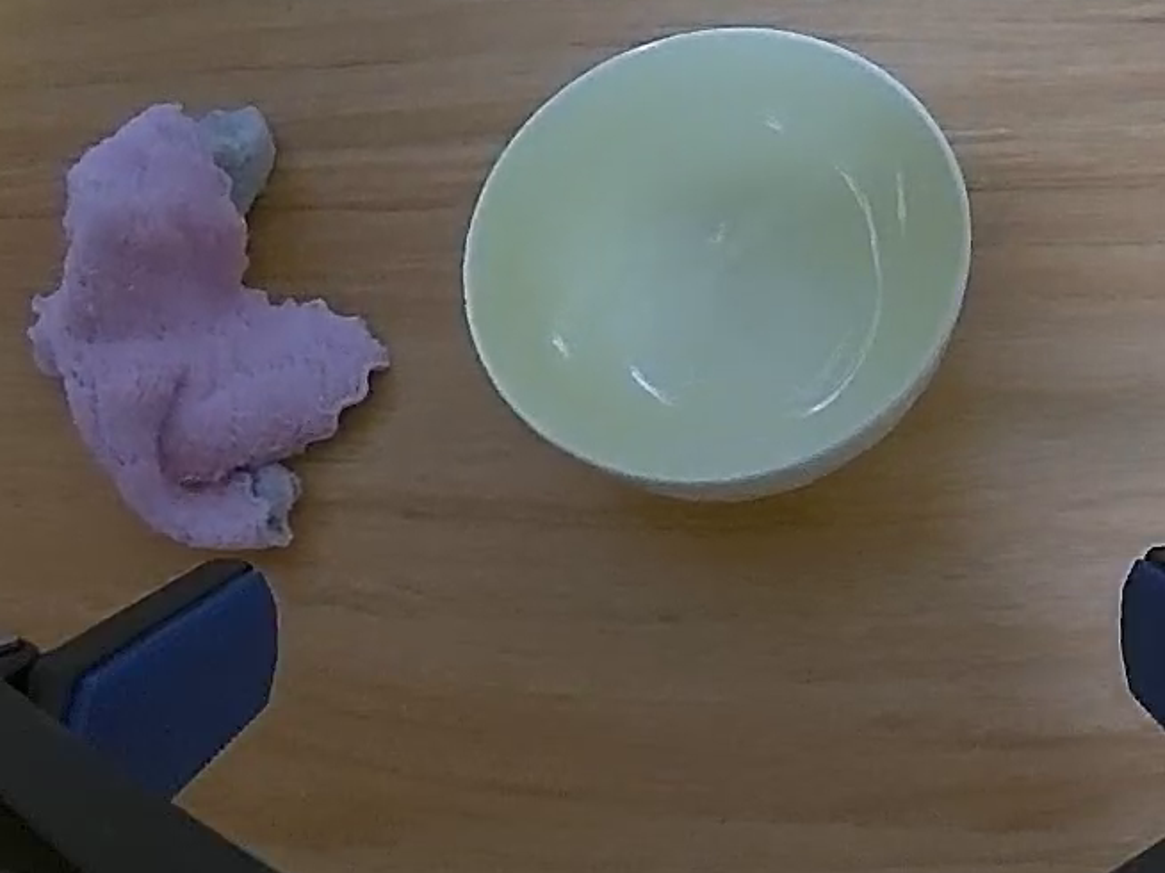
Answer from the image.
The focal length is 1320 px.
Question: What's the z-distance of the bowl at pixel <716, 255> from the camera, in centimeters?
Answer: 33.2

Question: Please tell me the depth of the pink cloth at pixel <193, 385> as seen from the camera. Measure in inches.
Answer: 13.4

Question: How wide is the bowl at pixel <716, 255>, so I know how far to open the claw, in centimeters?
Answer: 11.4

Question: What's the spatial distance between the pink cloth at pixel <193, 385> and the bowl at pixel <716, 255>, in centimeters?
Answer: 14.9

